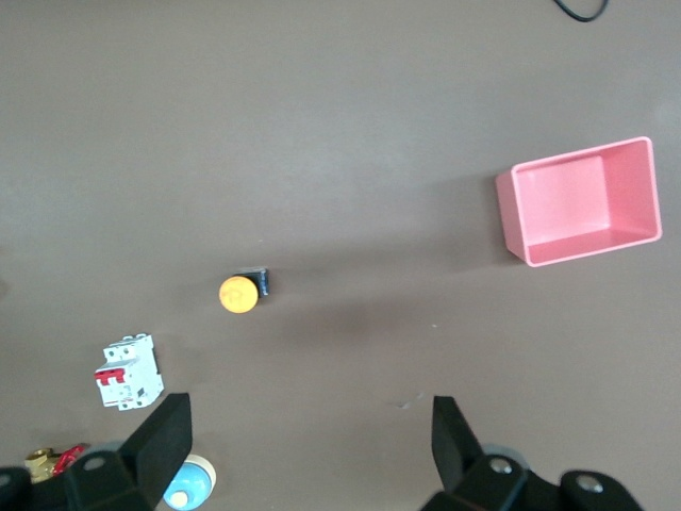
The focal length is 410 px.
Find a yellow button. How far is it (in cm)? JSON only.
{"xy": [237, 290], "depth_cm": 42.5}
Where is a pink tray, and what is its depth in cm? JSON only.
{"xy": [585, 202], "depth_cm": 49.4}
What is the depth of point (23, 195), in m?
0.49
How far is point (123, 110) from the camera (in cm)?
47.7
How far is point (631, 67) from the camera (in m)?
0.47
